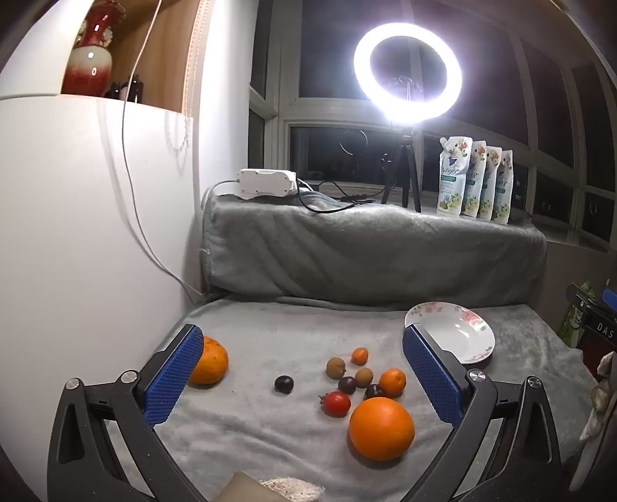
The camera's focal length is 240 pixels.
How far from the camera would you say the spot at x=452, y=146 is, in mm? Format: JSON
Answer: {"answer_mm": 522}
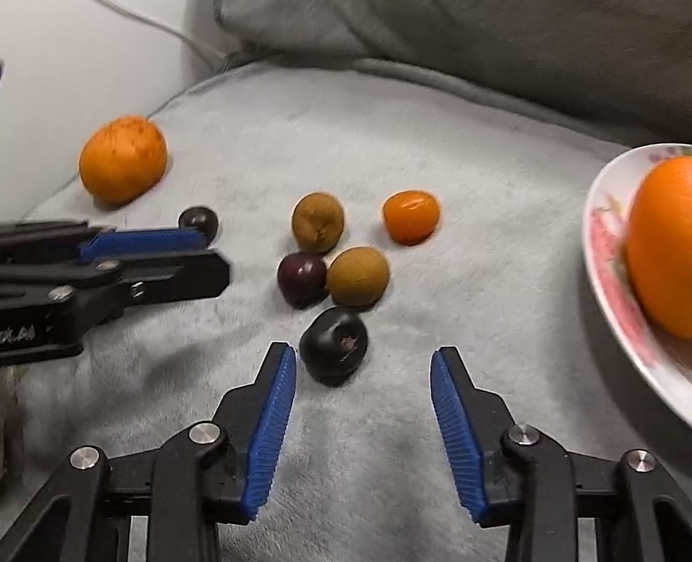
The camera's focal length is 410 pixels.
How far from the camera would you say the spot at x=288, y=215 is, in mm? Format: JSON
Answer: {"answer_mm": 227}
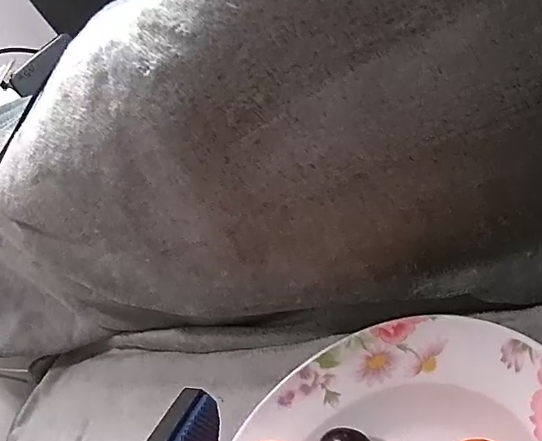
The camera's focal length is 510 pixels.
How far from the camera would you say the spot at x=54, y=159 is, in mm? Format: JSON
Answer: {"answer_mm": 250}
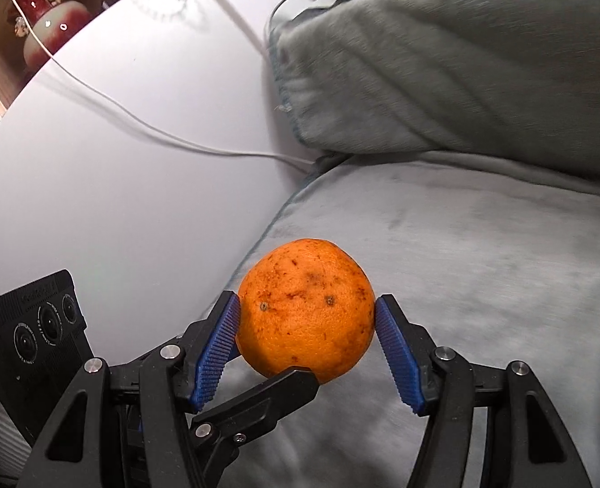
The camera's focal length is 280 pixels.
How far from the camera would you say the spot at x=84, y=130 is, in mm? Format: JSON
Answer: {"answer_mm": 221}
